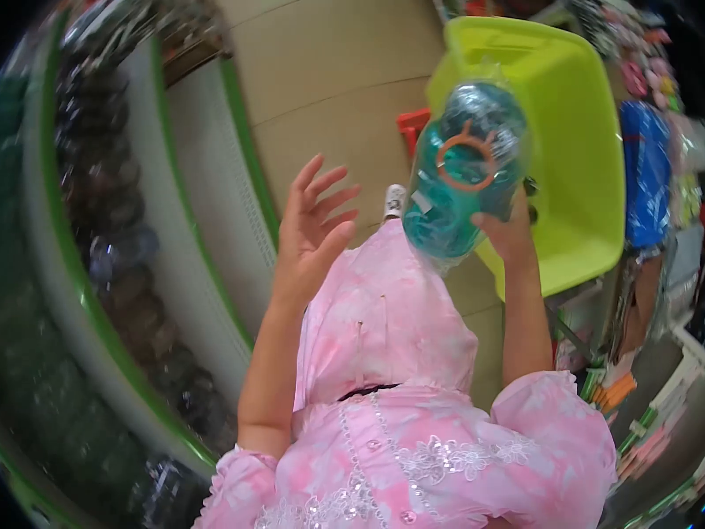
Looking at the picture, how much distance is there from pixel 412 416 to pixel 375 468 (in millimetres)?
60

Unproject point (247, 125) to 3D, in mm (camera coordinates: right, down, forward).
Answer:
(-453, -602, 991)

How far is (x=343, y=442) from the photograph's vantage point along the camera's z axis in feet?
0.61

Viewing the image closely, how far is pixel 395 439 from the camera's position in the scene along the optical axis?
0.17m

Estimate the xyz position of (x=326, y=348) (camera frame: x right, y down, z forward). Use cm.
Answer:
(-4.7, 14.8, 46.0)

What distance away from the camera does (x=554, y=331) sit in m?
0.84

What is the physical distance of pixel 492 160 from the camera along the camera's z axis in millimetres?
171

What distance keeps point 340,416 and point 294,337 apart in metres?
0.12

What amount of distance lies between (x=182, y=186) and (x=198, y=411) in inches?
36.59

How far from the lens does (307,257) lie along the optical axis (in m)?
0.23

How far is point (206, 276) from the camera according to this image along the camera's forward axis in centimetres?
70.2

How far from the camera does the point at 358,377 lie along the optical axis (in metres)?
0.35

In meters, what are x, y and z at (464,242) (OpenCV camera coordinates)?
(0.124, -0.025, 0.283)

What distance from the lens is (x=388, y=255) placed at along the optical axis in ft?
2.29

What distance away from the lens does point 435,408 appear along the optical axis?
7.99 inches
